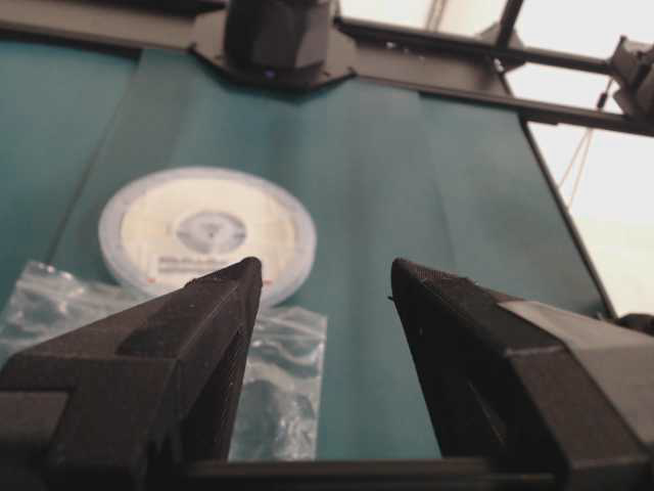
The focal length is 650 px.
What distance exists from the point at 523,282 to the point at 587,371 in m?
0.46

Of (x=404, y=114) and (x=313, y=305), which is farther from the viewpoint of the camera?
(x=404, y=114)

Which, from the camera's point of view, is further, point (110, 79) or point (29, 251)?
point (110, 79)

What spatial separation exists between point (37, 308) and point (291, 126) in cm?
30.7

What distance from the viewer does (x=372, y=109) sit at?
684 millimetres

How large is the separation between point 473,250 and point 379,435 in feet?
0.67

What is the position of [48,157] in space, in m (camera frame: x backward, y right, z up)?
(-0.545, -0.224, 0.071)

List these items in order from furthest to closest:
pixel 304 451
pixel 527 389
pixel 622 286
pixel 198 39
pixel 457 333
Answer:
pixel 198 39 → pixel 622 286 → pixel 304 451 → pixel 457 333 → pixel 527 389

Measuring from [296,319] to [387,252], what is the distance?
110 millimetres

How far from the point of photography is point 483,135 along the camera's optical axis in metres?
0.68

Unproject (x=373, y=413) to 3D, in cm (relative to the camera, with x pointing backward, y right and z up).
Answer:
(-40.8, 3.7, -10.8)

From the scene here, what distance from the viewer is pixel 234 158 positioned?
0.58m

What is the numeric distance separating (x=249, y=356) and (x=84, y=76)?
1.240ft

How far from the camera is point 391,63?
0.78m

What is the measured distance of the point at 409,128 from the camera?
66.9 centimetres

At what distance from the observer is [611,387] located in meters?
0.08

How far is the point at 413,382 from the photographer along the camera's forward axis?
431 millimetres

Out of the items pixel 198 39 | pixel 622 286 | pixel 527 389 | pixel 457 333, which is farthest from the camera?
pixel 198 39

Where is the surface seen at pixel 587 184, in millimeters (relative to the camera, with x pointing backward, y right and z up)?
(-756, 317, 66)

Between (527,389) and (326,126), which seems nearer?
(527,389)

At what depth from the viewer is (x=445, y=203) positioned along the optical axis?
58.4 cm

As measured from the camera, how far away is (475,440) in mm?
114

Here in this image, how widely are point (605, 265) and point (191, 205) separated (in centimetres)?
36.9
